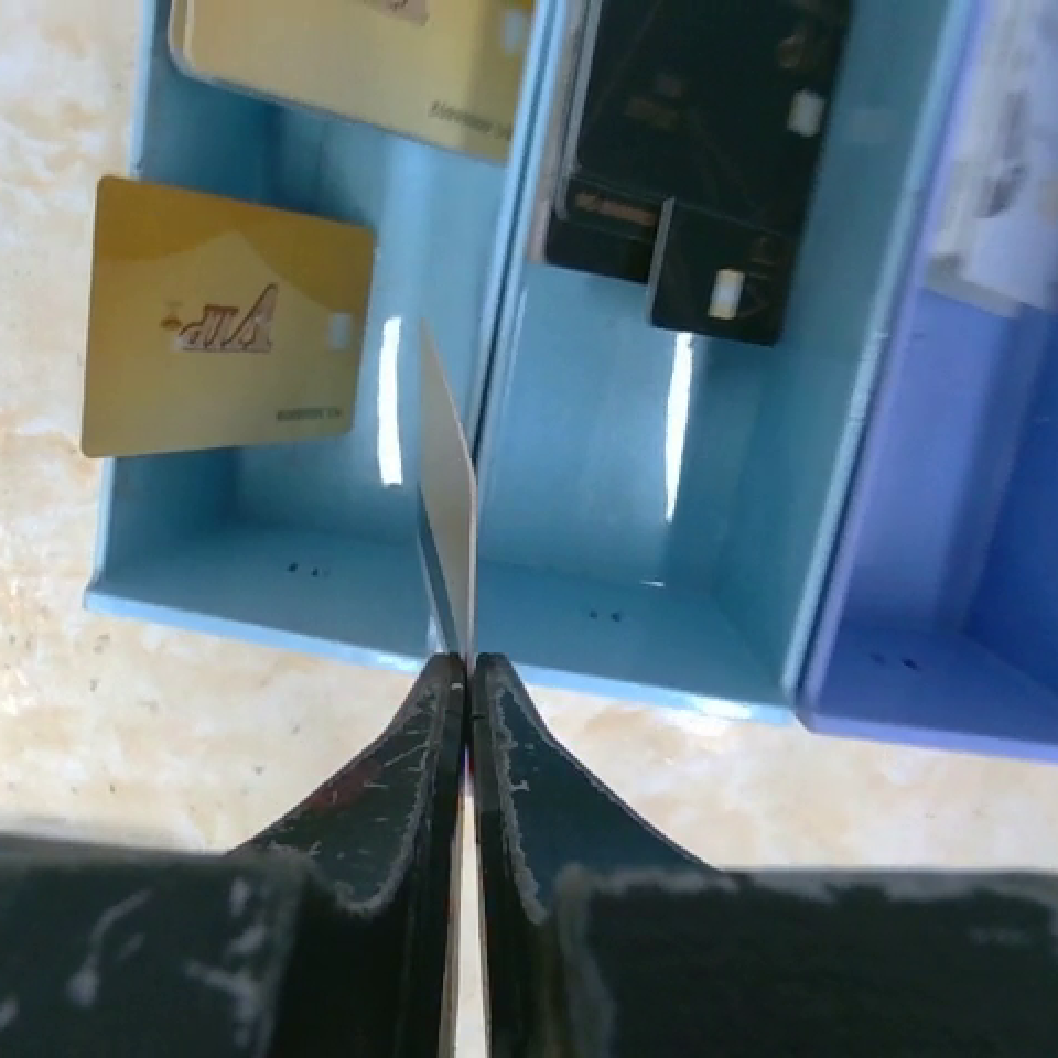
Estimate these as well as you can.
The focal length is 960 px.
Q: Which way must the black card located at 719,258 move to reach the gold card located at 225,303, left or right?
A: left
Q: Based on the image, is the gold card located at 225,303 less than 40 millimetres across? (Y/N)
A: N
